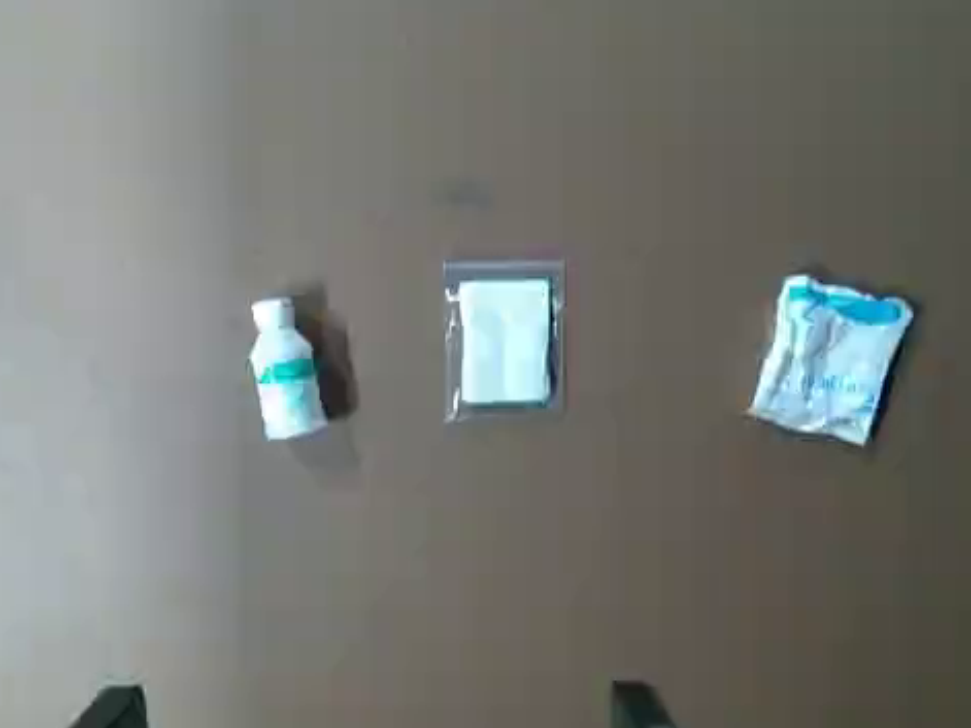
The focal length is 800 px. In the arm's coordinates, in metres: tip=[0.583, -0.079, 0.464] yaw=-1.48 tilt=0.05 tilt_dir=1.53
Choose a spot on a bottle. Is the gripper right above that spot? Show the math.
Bottle: at (283, 355)
Where the gripper would land: (449, 417)
Gap right in the image ~ -0.117 m
Gap up in the image ~ 0.050 m
Image right, in the arm's axes = (cos(yaw), sin(yaw)) = (cos(-1.48), sin(-1.48)) = (0.091, -0.996)
Image up, in the arm's axes = (-sin(yaw), cos(yaw)) = (0.996, 0.091)
Move = gap right * image right + gap up * image up = -0.117 * (0.091, -0.996) + 0.050 * (0.996, 0.091) = (0.039, 0.121) m
Goal = tip + move = (0.583, -0.079) + (0.039, 0.121) = (0.622, 0.042) m
Length of the move = sqrt(0.039**2 + 0.121**2) = 0.127 m
Lined up (within 0.02 m)? 0.127 >= 0.02, so no
